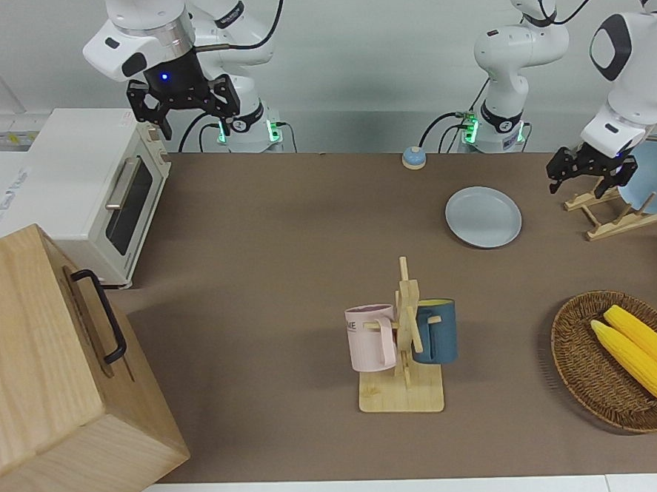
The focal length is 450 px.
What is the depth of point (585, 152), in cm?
80.9
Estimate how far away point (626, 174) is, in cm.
84.7
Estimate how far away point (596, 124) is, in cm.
73.0
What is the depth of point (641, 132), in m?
0.72
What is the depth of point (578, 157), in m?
0.83
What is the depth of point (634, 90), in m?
0.68
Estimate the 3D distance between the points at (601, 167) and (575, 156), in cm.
5.3
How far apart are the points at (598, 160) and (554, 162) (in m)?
0.08
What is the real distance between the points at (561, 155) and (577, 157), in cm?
2.8
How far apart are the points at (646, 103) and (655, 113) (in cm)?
2.7
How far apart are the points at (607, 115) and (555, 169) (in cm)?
13.7
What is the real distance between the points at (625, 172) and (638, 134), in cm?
14.1
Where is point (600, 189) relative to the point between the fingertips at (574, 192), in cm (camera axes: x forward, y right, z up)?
-1.4, 4.5, 0.5
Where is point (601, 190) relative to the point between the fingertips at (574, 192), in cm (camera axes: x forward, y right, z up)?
-1.9, 4.5, 0.3
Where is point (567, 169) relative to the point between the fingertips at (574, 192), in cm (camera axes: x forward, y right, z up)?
-4.1, -3.2, 4.0
